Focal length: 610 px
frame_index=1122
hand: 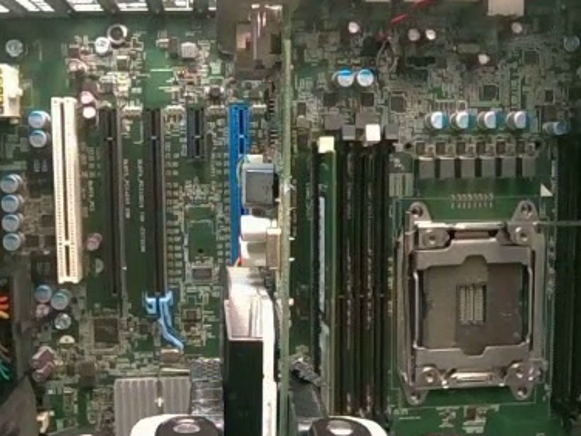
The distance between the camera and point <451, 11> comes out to 294 millimetres.
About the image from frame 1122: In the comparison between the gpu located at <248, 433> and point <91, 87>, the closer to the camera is the gpu located at <248, 433>.
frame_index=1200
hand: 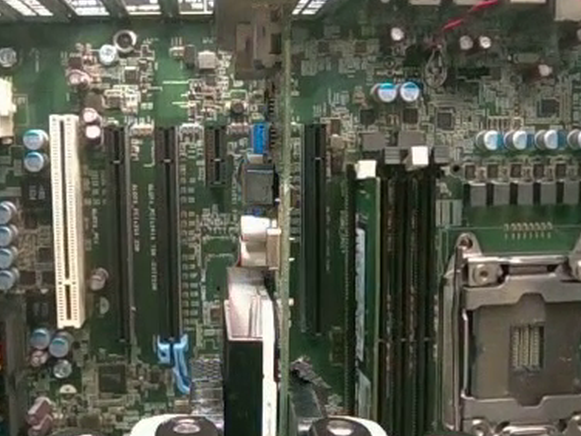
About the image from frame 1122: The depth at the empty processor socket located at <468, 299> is 316 millimetres.
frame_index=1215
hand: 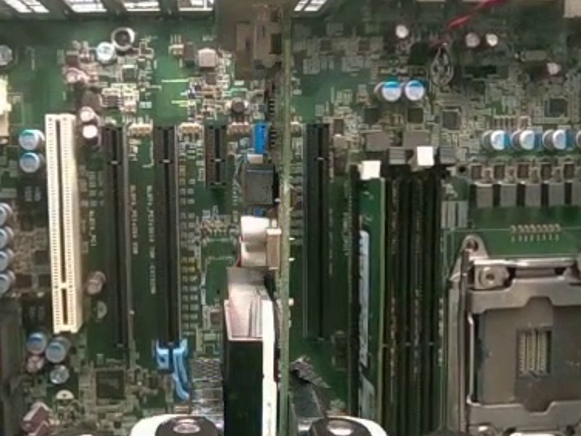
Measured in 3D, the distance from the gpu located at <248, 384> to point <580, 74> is 216 millimetres.
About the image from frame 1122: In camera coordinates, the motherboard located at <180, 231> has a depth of 292 millimetres.
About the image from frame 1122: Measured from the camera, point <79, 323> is 289 millimetres away.
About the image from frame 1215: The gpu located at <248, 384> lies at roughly 120 millimetres from the camera.
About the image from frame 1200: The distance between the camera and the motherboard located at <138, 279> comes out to 253 millimetres.
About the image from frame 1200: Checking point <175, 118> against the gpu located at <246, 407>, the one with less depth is the gpu located at <246, 407>.
